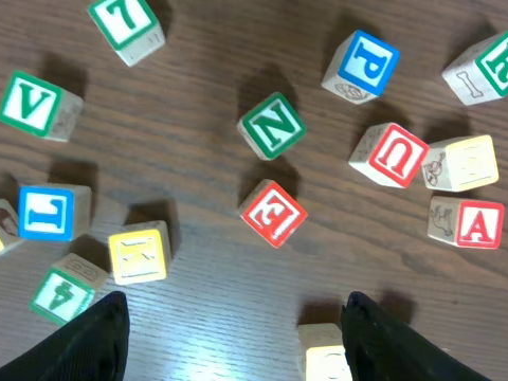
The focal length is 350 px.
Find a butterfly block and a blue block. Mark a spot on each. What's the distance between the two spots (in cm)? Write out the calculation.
Butterfly block: at (465, 220), depth: about 21.3 cm
Blue block: at (370, 58), depth: about 20.0 cm
Gap in the image plane: about 11.5 cm
Depth gap = 21.3 - 20.0 = 1.3 cm
Total distance = sqrt(gap in the image plane^2 + depth gap^2) = sqrt(11.5^2 + 1.3^2) = 11.6 cm
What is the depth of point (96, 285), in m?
0.21
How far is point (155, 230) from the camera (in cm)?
20.2
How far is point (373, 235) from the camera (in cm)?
24.1
